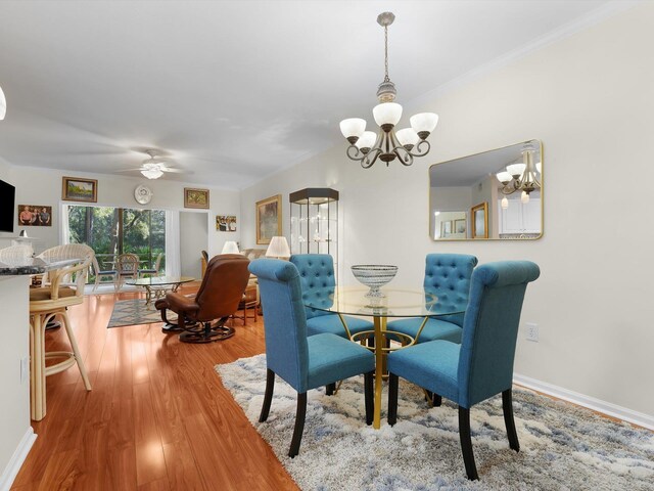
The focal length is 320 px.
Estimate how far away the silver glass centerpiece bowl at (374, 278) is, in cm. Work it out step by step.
Edges: (351, 270), (398, 270)
Actual span ≈ 33.0 cm
Span in pixels = 398 − 351 = 47 px
Depth = focal length × actual span ÷ span in pixels = 320 × 33.0 ÷ 47 = 224.7 cm
